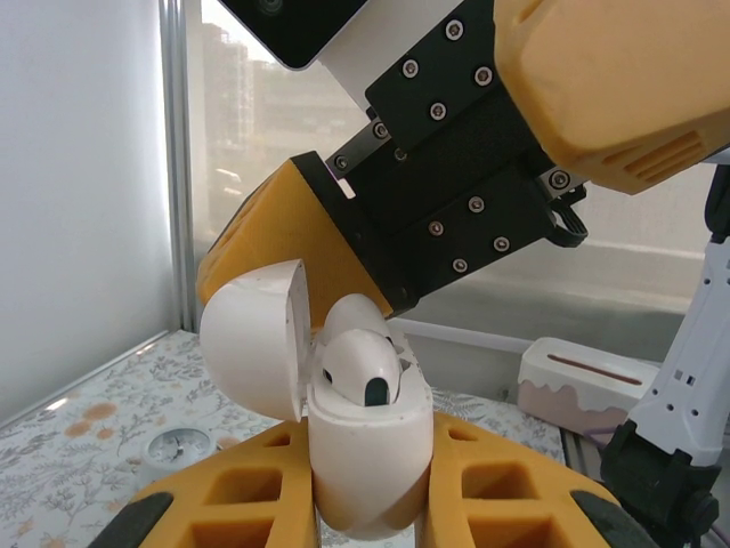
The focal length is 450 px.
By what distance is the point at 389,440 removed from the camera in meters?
0.064

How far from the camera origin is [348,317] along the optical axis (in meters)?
0.078

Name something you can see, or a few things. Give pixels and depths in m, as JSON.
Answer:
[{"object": "white charging case", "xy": [371, 458], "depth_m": 0.064}]

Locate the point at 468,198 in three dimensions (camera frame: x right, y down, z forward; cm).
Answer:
(3.4, -2.4, 14.0)

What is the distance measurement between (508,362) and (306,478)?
0.821m

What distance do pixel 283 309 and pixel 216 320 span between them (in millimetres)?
11

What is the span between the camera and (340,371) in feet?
0.229

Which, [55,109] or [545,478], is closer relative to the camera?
[545,478]

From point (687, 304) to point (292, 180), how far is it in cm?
82.1

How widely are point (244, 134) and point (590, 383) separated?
0.717 metres

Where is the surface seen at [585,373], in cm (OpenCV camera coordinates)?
(32.6, 14.4, 64.4)

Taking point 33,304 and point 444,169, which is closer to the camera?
point 444,169

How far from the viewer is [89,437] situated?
57.8 cm

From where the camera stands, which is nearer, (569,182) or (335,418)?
(335,418)

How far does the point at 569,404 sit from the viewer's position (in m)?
0.646

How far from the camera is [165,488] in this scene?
2.51 inches

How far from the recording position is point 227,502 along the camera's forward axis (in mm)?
68

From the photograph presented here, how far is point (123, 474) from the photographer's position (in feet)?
1.716
